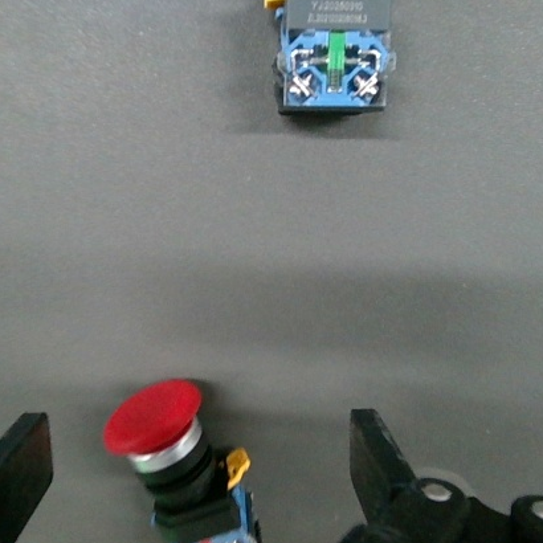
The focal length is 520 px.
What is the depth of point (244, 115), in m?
0.190
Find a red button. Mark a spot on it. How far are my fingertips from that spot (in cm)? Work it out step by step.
Where the fingertips would meet: at (202, 444), depth ≈ 16.4 cm
Red button: at (154, 421), depth ≈ 18.8 cm
Ahead = object depth − fingertip depth = 18.8 − 16.4 = 2.4 cm
Right of the fingertips ≈ -1.9 cm
Down from the fingertips ≈ 0.1 cm
Distance = √(ahead² + right² + down²) = √(2.4² + (-1.9)² + 0.1²) = 3.1 cm
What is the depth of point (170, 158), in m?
0.193
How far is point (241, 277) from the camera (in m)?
0.201
